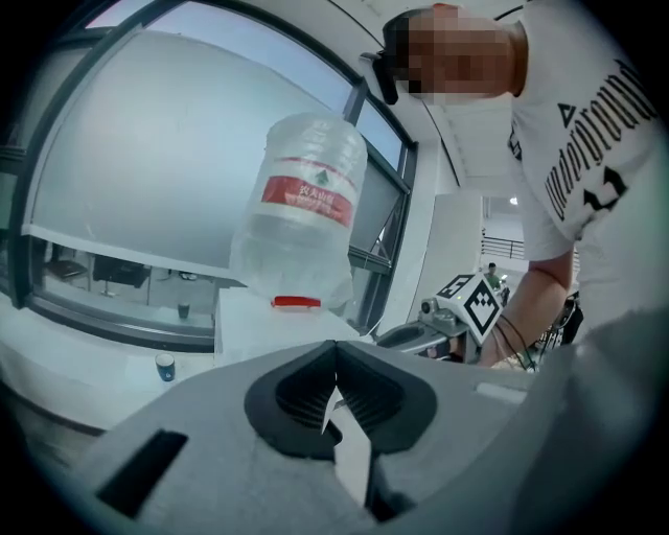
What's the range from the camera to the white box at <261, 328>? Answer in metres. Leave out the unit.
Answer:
0.25
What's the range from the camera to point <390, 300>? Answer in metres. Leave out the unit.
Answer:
1.44
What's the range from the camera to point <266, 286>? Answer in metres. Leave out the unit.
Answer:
0.30
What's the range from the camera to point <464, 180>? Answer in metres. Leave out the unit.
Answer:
2.01
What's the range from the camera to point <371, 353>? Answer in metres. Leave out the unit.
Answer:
0.08
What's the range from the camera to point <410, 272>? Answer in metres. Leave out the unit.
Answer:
1.35
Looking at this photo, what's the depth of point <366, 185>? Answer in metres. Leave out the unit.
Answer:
1.20
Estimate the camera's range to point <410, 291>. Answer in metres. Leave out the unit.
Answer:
1.31
